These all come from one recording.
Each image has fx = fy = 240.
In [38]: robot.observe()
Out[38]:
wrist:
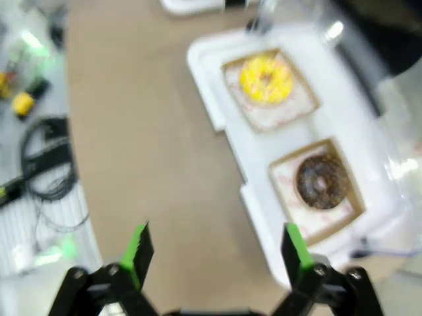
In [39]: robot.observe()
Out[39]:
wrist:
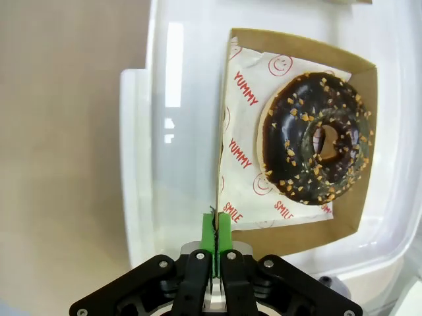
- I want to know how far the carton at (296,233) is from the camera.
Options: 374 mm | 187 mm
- 187 mm
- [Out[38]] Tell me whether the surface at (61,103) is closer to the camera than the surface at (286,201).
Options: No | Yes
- No
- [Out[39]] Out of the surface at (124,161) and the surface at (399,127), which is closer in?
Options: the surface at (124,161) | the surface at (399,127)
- the surface at (124,161)
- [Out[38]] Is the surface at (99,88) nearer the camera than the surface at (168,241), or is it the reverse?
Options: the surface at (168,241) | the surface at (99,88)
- the surface at (168,241)
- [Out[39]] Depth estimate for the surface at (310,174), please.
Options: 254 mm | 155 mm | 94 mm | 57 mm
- 155 mm
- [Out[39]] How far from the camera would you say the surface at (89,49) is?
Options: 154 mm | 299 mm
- 154 mm
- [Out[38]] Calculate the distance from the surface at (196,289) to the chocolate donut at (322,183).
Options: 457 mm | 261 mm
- 261 mm
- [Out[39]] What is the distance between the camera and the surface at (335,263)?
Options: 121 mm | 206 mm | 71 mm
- 206 mm
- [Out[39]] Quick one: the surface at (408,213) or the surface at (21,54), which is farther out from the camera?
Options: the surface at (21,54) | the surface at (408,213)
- the surface at (408,213)
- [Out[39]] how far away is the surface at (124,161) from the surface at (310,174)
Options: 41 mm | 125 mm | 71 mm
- 125 mm
